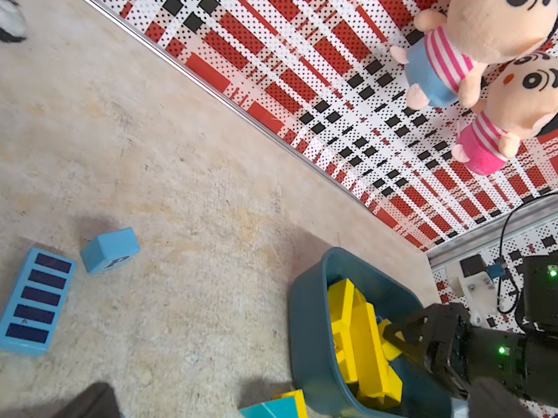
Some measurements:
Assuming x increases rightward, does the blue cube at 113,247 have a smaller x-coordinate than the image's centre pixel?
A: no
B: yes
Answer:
B
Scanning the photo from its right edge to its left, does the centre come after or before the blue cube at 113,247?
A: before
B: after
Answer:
A
